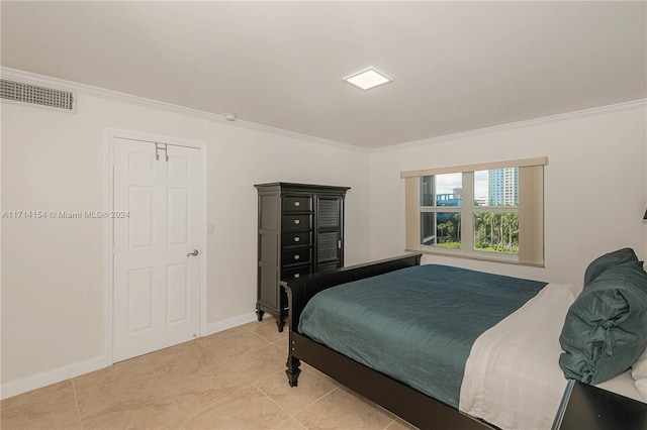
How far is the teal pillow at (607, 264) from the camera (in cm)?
219.7
